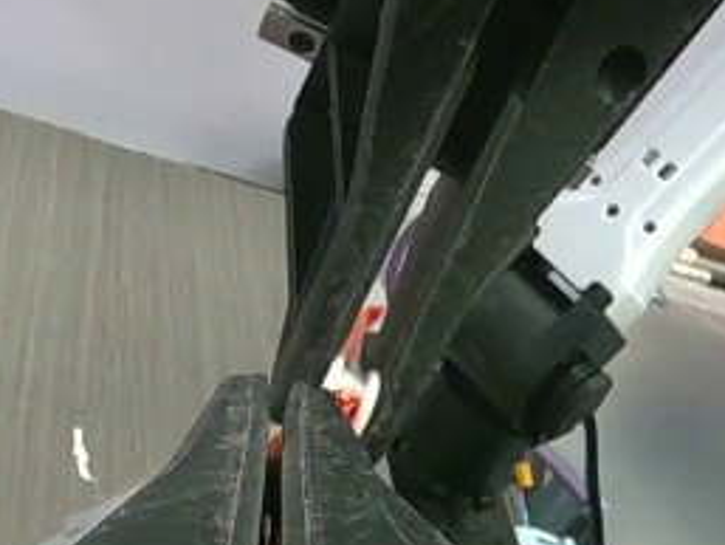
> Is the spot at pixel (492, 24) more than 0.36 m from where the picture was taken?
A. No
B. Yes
A
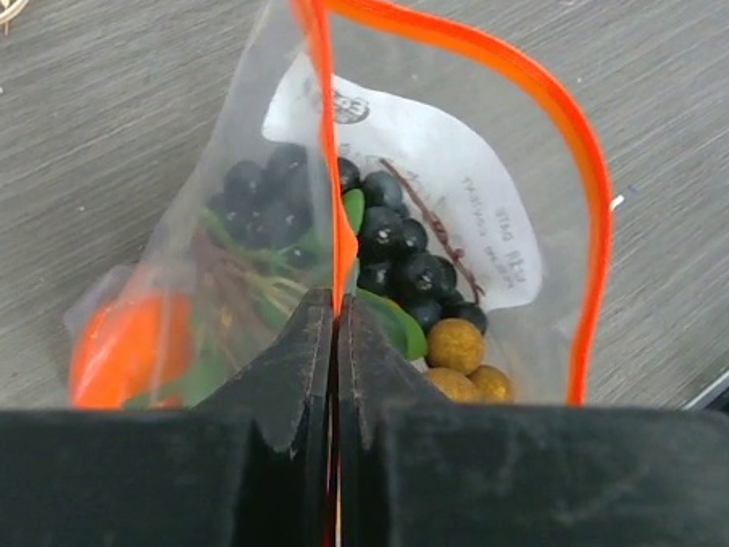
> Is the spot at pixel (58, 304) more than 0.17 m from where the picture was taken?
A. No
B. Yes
B
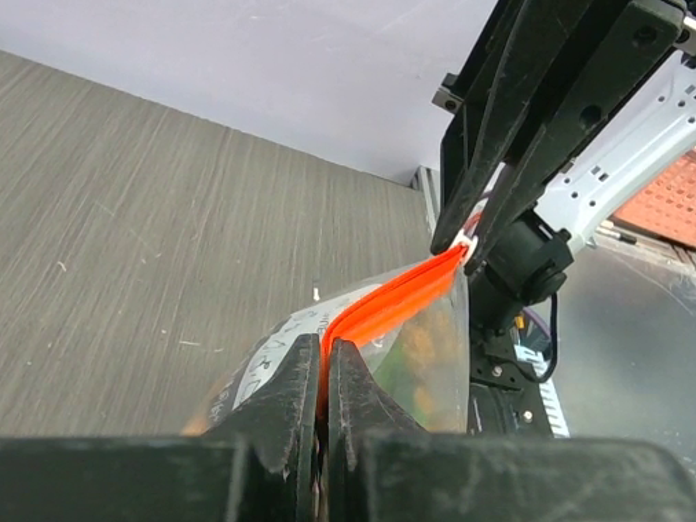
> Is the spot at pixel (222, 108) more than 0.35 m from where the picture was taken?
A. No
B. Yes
B
